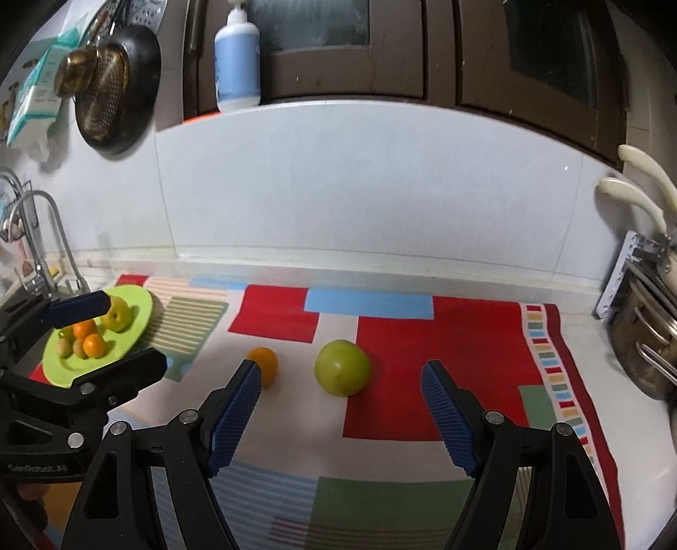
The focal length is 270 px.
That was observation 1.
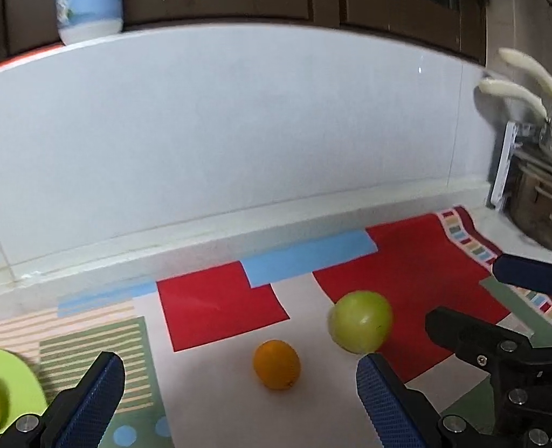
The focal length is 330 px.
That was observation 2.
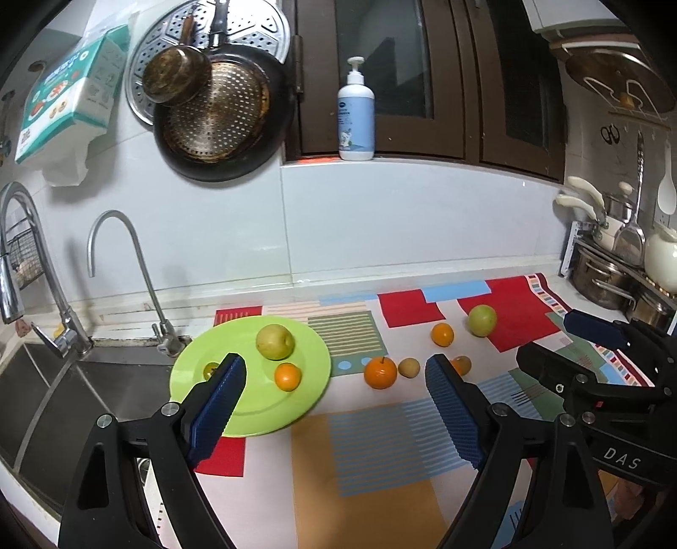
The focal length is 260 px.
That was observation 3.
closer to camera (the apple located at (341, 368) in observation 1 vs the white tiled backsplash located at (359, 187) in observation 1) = apple
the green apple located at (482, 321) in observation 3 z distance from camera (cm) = 35.1
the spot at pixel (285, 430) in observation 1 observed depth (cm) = 19.0
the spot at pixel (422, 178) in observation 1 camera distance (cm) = 27.8
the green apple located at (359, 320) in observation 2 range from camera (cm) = 23.3
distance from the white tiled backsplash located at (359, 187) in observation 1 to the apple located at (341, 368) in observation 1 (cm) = 19.9
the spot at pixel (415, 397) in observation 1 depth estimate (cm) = 21.5
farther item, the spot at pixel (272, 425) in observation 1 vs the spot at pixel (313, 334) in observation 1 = spot at pixel (313, 334) in observation 1
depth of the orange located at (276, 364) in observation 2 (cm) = 21.2
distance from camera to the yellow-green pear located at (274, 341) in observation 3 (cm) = 32.4
